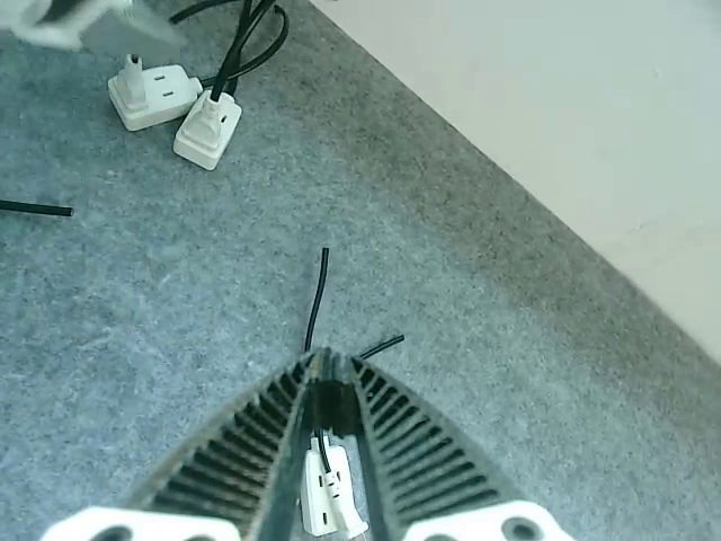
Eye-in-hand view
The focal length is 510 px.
Prompt: depth of the spot at pixel (103, 59)
Response: 13.8 inches

Prompt: Can you estimate how far the spot at pixel (103, 59) is from the spot at pixel (638, 300)?
Response: 18.9 inches

Prompt: Q: distance between the spot at pixel (150, 165) and the spot at pixel (660, 231)?
Response: 15.2 inches

Prompt: Which object lies further away from the lens, the spot at pixel (509, 380) or the spot at pixel (61, 180)?
Response: the spot at pixel (509, 380)

